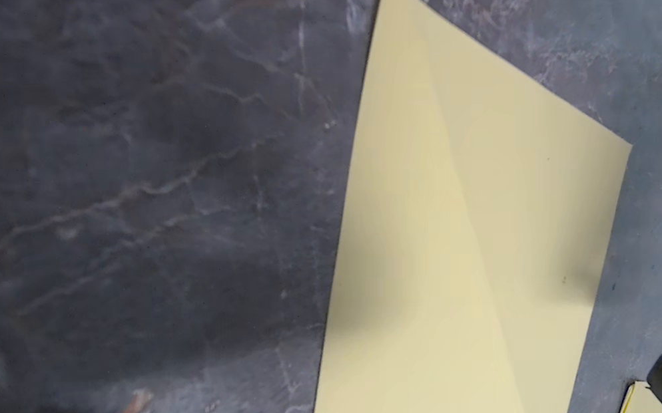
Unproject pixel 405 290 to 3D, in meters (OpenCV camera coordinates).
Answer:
(0.021, 0.022, 0.120)

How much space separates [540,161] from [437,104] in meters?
0.065

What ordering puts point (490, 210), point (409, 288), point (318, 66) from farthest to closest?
1. point (490, 210)
2. point (409, 288)
3. point (318, 66)

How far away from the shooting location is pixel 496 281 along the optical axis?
0.154 metres

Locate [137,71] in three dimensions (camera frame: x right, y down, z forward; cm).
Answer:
(-2.9, -1.9, 7.1)

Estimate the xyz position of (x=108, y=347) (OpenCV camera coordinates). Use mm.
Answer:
(-36, 22, 72)

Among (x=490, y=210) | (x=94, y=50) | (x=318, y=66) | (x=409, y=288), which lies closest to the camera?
(x=94, y=50)

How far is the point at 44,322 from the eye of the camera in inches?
2.61

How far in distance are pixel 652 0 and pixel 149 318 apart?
24.8 cm

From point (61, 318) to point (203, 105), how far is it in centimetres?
3.9

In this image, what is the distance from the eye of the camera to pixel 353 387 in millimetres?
112

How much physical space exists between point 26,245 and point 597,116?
20.4 centimetres

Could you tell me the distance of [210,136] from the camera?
0.261 ft

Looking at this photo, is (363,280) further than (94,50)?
Yes

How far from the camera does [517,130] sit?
0.483ft

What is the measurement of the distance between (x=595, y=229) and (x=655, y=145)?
0.277 ft

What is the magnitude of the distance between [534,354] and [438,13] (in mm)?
142

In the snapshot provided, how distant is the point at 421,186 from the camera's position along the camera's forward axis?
119mm

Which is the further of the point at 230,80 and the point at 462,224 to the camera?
the point at 462,224

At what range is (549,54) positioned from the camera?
154 millimetres

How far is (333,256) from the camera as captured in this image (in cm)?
10.2

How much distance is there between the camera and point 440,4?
0.374 feet

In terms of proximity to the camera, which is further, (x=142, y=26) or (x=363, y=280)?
(x=363, y=280)
